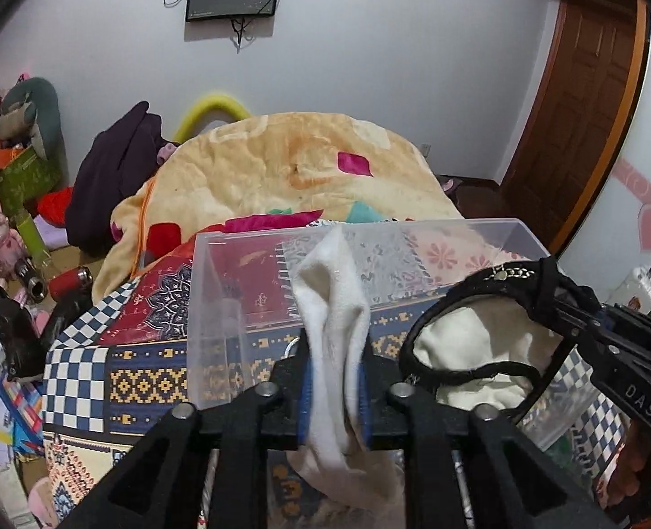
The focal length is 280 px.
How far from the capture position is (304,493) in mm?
118

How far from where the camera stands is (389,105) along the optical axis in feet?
4.501

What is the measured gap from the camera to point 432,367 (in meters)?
0.157

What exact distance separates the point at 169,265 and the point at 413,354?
280 mm

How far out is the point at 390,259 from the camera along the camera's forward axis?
0.641 feet

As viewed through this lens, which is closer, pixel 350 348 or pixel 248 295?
pixel 350 348

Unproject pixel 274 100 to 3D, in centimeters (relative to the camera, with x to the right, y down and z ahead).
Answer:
(-26.4, -82.4, 120.2)

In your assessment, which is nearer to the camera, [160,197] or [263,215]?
[263,215]

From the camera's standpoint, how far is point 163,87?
955 mm

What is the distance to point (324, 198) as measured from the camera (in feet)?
1.532

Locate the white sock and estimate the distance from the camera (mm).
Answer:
[333, 336], 98 mm

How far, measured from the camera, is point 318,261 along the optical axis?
104 mm

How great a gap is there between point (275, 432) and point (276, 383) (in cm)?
2.1

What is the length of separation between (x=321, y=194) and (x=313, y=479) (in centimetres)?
45.0

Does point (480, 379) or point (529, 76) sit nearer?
point (480, 379)

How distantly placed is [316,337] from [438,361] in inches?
3.90

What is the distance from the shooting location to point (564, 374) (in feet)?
0.572

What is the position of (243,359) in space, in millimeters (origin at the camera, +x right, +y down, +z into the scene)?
(-56, 64, 174)

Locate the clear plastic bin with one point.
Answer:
(216,291)
